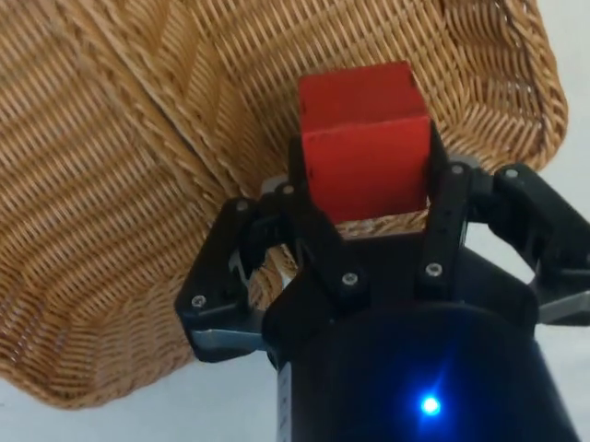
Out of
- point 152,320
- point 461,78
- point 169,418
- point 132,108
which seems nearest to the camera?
point 132,108

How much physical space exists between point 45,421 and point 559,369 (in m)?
0.486

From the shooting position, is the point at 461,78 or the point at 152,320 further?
the point at 152,320

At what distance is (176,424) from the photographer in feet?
1.724

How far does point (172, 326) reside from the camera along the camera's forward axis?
1.325ft

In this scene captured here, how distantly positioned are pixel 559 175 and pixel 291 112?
208mm

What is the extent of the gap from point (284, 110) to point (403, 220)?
106mm

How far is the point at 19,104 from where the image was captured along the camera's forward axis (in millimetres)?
331

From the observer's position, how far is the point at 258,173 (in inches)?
13.42

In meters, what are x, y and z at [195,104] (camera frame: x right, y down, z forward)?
(-0.054, -0.068, 0.301)

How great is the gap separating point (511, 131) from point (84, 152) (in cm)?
26.9

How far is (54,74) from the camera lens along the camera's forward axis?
324 mm

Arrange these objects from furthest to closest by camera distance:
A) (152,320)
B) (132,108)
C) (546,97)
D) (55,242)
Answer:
1. (152,320)
2. (55,242)
3. (546,97)
4. (132,108)

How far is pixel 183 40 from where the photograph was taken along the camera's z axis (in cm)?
30.2

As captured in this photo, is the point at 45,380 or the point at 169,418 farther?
the point at 169,418

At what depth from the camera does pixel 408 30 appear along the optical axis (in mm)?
337

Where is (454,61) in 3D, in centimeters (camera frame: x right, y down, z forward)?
(9.9, -10.7, 35.5)

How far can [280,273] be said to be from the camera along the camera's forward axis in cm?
36.3

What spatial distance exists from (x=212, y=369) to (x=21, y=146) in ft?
0.798

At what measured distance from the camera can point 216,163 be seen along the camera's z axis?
0.311 metres

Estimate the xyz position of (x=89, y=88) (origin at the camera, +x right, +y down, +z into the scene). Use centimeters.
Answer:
(-12.2, -8.4, 33.3)

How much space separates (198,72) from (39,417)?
35.5cm
